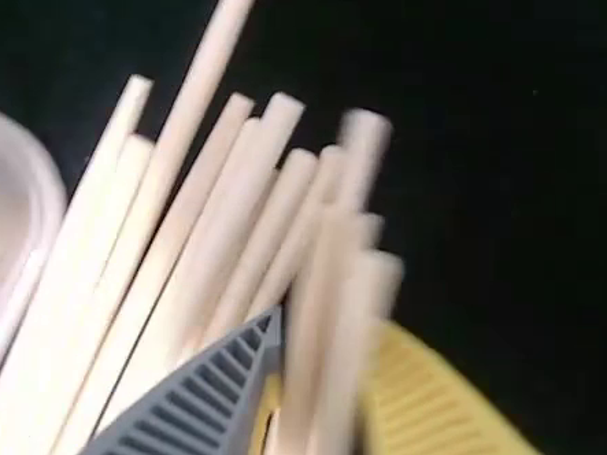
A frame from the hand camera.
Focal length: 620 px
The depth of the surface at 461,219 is 4.5 in.
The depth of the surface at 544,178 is 4.4 in.
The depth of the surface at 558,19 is 4.3 in.
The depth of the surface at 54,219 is 5.2 in.
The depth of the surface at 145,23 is 4.8 in.
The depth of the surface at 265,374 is 4.4 in.
